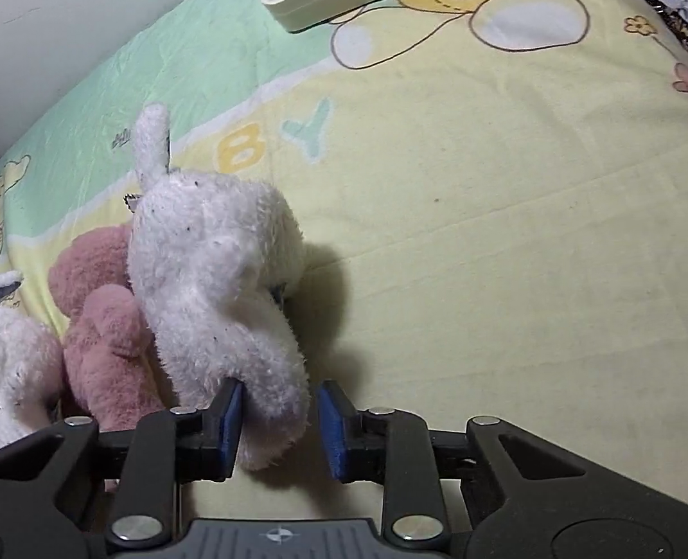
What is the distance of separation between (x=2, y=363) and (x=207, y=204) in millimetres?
138

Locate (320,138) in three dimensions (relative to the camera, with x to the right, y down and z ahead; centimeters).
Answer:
(-1.1, -7.6, 25.1)

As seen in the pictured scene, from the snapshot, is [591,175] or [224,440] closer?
[224,440]

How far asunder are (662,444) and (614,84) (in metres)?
0.149

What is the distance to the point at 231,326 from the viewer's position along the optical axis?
5.49 inches

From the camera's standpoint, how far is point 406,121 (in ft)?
0.744

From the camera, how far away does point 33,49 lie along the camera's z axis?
45.5 centimetres

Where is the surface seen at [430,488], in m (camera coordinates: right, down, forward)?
(0.014, 0.032, 0.069)

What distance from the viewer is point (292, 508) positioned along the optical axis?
0.178 m

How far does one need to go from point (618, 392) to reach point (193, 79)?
36.0 centimetres

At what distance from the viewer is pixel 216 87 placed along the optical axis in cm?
32.6

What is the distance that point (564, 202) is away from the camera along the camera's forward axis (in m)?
0.174

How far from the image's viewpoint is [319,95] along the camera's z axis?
26.6 centimetres

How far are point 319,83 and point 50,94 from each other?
0.472 meters

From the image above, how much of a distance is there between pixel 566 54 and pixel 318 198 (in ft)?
0.474

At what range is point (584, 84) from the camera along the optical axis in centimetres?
18.6

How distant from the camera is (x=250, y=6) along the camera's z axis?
0.354 m

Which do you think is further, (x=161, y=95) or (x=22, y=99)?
(x=22, y=99)

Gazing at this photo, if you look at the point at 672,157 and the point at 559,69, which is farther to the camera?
the point at 559,69

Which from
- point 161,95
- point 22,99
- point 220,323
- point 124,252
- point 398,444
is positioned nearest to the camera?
point 398,444

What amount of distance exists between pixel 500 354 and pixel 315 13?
249 millimetres

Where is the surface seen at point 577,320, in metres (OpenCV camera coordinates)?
(0.084, 0.014, 0.156)

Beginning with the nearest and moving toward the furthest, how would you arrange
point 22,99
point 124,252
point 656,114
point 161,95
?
point 656,114 < point 124,252 < point 161,95 < point 22,99
